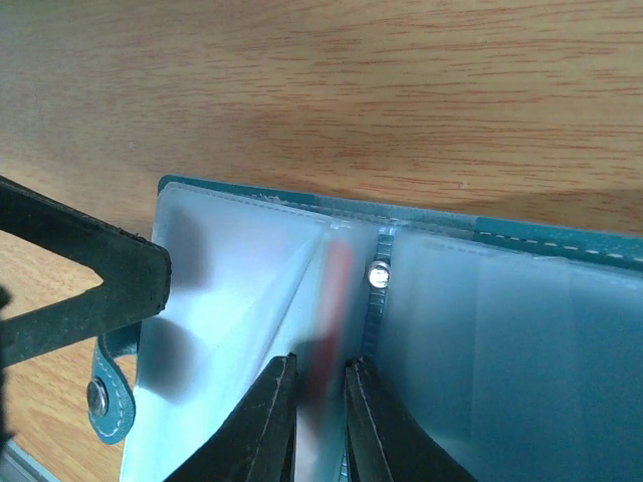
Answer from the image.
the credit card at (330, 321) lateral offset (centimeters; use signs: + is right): 0.2
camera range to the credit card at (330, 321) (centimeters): 8.8
